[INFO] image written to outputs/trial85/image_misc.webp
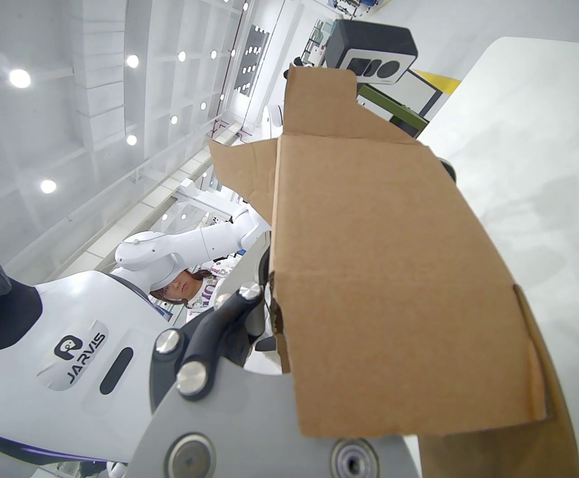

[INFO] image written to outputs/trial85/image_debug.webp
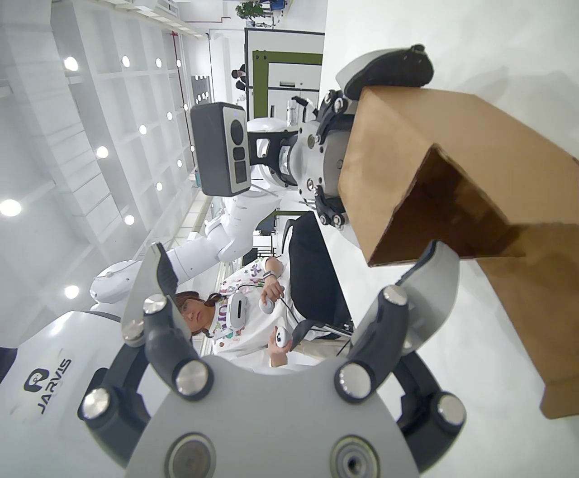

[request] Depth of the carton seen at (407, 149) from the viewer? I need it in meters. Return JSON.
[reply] {"answer_m": 0.09}
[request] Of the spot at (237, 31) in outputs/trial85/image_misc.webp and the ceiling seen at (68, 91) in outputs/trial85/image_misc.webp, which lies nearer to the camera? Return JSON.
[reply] {"answer": "ceiling seen at (68, 91) in outputs/trial85/image_misc.webp"}
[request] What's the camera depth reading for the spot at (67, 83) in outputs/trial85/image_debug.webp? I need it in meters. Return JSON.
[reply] {"answer_m": 3.54}
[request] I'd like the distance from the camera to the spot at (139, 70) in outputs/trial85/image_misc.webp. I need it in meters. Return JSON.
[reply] {"answer_m": 4.18}
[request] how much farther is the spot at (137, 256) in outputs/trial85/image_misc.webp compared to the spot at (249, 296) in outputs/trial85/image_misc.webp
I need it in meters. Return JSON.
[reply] {"answer_m": 0.39}
